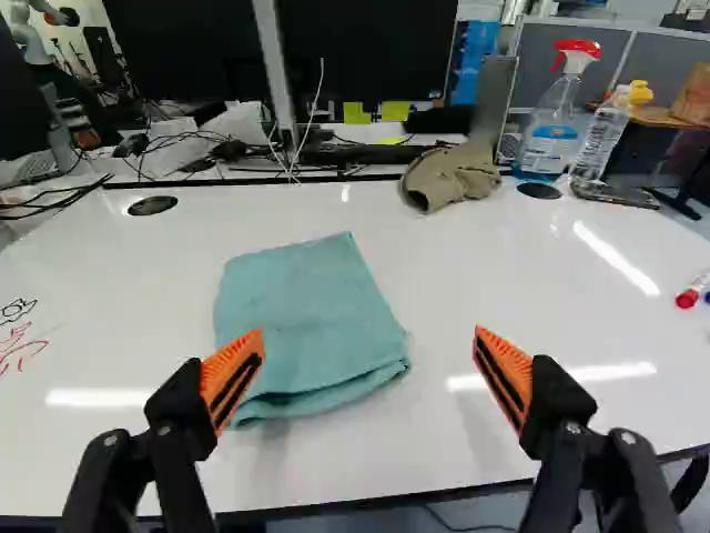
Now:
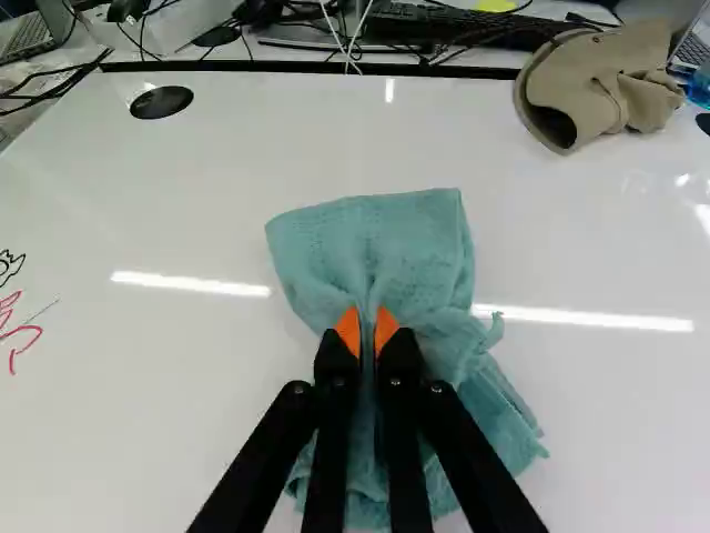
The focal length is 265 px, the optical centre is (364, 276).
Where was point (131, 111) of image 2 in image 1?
[129, 212]
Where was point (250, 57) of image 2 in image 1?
[221, 177]
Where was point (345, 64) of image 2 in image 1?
[289, 178]
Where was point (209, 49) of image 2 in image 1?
[191, 173]
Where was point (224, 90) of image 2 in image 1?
[201, 197]
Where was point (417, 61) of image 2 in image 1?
[336, 174]
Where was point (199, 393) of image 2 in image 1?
[169, 365]
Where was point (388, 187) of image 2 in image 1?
[313, 240]
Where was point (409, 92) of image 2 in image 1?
[331, 191]
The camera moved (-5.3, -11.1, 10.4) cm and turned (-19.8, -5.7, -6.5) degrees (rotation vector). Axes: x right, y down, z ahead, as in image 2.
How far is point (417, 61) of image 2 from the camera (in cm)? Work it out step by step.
Match in image 1: (336, 174)
Lens distortion: small
Without the rotation = (336, 174) rotated by (19.8, 5.7, 6.5) degrees = (380, 46)
Parallax in x = 380 - 417 = -37 px
Pixels from centre = 380 - 364 = 16 px
Depth = (focal length * move right - pixels from centre * move ahead) / parallax = (265 * (-5.3) - 16 * 10.4) / (-37) = (-1404.5 - 166.4) / (-37) = -1570.9 / (-37) = 42.5 cm
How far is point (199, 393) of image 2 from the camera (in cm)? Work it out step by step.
Match in image 1: (169, 365)
Lens distortion: small
Without the rotation = (169, 365) rotated by (19.8, 5.7, 6.5) degrees = (210, 249)
Parallax in y = 249 - 393 = -144 px
Pixels from centre = 249 - 276 = -27 px
Depth = (focal length * move down - pixels from centre * move ahead) / parallax = (265 * (-11.1) - (-27) * 10.4) / (-144) = (-2941.5 - (-280.8)) / (-144) = -2660.7 / (-144) = 18.5 cm
